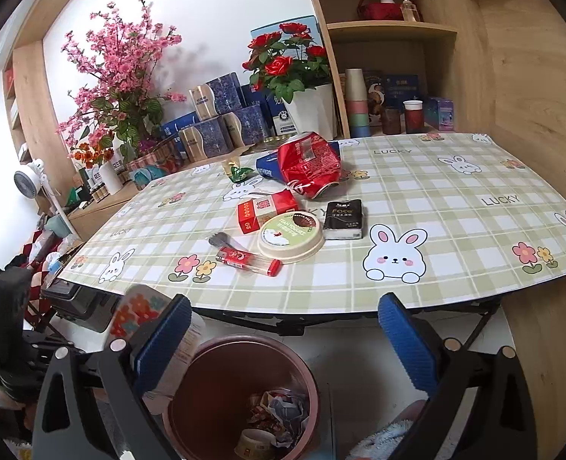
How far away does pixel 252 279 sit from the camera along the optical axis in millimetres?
266

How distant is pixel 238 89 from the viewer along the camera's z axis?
0.816m

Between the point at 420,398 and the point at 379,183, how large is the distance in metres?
0.572

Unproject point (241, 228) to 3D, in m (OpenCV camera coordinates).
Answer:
(-0.060, -0.003, 0.338)

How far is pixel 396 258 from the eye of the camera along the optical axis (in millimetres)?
234

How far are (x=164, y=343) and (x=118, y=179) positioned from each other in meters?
1.461

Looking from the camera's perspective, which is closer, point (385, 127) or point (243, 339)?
point (243, 339)

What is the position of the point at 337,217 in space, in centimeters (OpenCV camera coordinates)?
(6.9, -1.6, 29.1)

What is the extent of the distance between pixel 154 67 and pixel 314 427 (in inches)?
59.62

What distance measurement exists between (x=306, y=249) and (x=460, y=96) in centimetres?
74.2

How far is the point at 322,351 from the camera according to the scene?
63.5cm

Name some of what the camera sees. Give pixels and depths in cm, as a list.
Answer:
- bin [244, 405]: 43.6 cm
- table [455, 224]: 24.7 cm

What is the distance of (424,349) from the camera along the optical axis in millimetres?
62

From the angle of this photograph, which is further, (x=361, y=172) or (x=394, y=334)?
(x=361, y=172)

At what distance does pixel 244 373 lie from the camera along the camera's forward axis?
0.420 metres

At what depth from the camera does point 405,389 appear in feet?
1.509

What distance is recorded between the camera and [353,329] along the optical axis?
0.668m

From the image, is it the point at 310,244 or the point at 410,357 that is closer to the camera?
the point at 410,357
